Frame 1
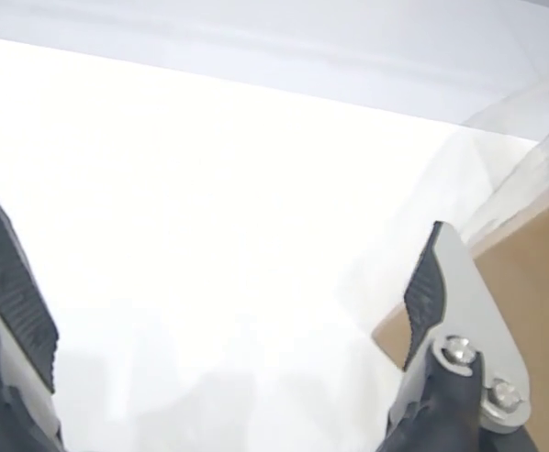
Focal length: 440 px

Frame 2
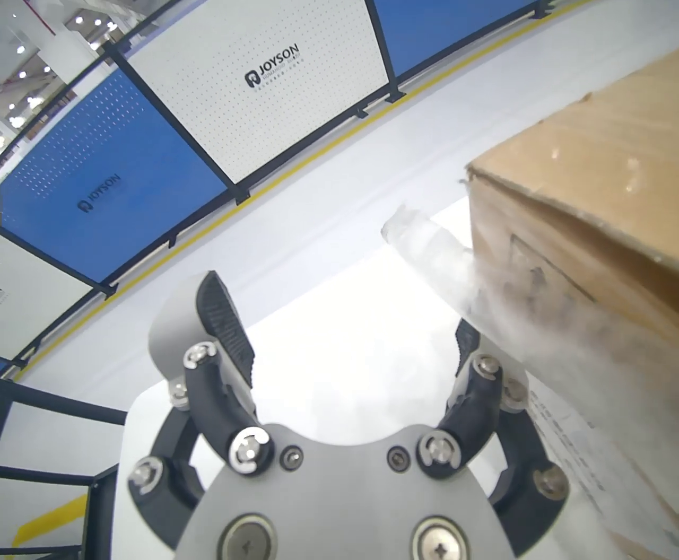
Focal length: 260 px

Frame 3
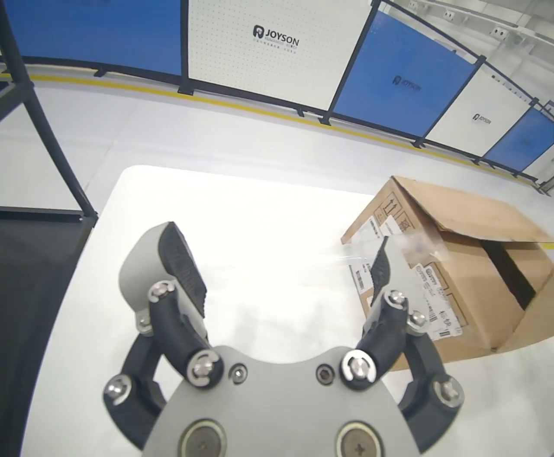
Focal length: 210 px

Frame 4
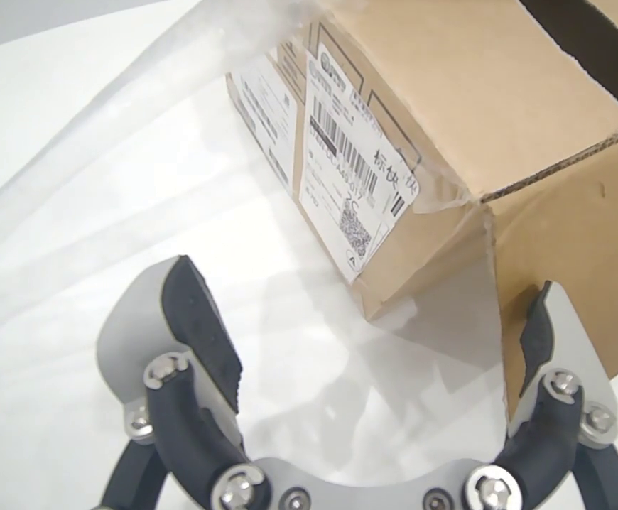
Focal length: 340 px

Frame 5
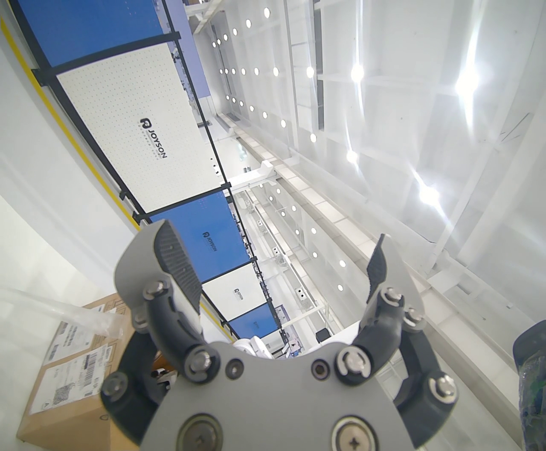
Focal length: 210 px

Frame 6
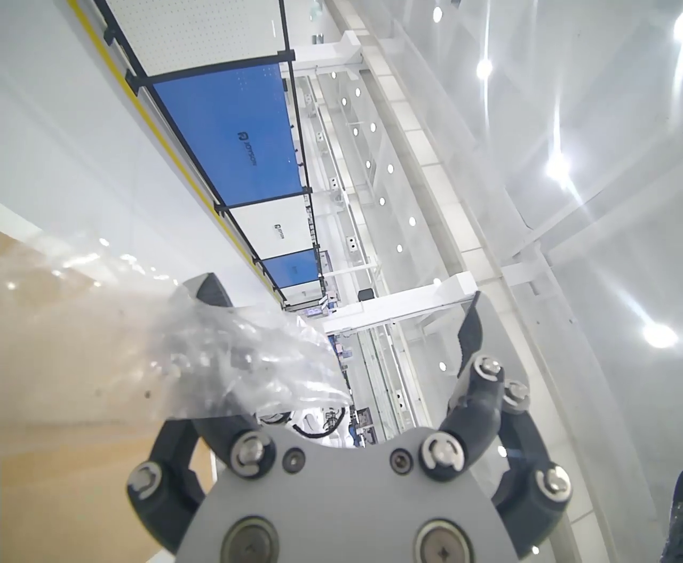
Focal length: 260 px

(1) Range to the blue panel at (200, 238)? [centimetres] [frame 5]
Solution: 297.9 centimetres
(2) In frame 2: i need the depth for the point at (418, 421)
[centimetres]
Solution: 19.4 centimetres
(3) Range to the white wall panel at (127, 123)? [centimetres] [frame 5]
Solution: 187.8 centimetres
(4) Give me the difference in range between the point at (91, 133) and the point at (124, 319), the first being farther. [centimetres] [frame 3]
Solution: 102.9 centimetres
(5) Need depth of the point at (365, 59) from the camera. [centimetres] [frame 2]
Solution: 179.7 centimetres
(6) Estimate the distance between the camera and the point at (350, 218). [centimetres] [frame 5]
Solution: 958.3 centimetres
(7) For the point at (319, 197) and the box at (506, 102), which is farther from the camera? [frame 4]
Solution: the point at (319, 197)
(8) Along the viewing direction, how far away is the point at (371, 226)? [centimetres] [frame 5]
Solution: 901.3 centimetres
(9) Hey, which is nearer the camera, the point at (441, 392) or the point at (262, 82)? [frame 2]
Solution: the point at (441, 392)
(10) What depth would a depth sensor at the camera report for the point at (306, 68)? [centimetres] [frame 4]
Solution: 17.5 centimetres
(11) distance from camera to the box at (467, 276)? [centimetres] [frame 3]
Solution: 22.5 centimetres
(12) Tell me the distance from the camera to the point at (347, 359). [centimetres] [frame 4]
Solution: 24.9 centimetres
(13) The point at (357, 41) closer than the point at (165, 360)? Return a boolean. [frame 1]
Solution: false
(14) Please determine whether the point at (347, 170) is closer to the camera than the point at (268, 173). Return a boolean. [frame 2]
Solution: true
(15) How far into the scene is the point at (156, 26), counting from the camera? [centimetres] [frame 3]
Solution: 152.1 centimetres
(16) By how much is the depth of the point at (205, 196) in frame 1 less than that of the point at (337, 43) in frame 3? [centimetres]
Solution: 154.2 centimetres
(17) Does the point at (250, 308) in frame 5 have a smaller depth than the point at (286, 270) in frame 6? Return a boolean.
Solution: true
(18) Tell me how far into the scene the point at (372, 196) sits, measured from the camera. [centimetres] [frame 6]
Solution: 1062.6 centimetres
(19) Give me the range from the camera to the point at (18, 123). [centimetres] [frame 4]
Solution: 28.8 centimetres
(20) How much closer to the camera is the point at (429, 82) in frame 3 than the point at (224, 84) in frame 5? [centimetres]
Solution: 1249.9 centimetres
